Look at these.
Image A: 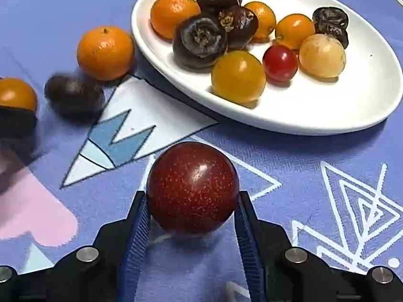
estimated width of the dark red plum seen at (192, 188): 36 mm
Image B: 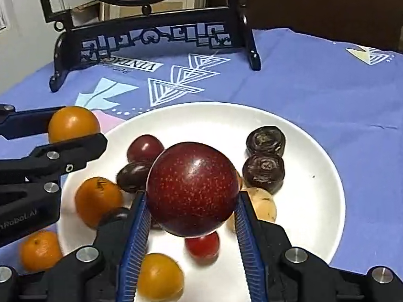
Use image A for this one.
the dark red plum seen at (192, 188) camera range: 103 mm
